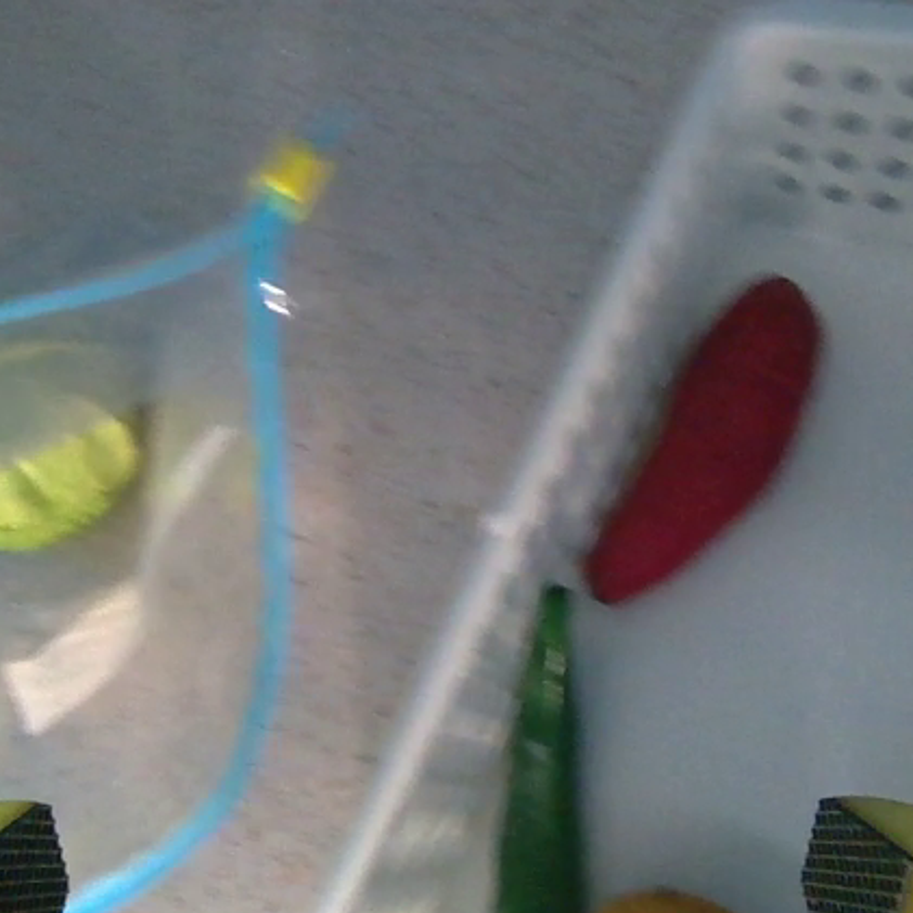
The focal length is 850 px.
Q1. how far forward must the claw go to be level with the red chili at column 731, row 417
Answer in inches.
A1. 6.7

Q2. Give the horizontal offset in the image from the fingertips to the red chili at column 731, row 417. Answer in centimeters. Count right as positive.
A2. 8.9

